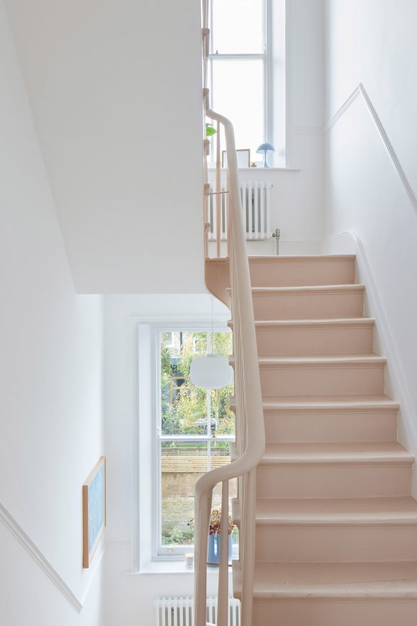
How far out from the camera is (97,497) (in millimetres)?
5019

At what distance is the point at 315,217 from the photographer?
17.3ft

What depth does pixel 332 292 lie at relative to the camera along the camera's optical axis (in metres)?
3.55

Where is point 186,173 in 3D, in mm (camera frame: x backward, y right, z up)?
(-3474, -113, 729)

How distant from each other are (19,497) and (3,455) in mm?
312

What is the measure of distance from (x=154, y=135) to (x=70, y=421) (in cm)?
179

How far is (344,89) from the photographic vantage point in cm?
438

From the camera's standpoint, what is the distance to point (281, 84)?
5.38m

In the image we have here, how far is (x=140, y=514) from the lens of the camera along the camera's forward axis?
224 inches

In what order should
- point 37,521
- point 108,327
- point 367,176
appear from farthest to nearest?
point 108,327 → point 367,176 → point 37,521

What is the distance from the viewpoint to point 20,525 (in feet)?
8.83

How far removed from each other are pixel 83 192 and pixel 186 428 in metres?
2.98

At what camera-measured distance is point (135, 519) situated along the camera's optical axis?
5660 mm

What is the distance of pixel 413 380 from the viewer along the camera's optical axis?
8.81ft

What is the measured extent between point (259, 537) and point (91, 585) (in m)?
2.80

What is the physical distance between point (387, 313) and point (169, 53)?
5.17 feet

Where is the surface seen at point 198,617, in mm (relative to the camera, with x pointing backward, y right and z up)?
(-1715, -27, -795)

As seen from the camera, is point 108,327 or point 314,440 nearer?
point 314,440

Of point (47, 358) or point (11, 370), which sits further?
point (47, 358)

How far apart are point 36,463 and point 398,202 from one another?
2043mm

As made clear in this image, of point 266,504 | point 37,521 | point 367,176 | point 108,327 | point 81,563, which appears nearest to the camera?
point 266,504

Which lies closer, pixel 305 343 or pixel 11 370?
pixel 11 370

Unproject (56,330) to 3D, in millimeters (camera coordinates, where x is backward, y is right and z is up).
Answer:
(-3632, -834, -98)
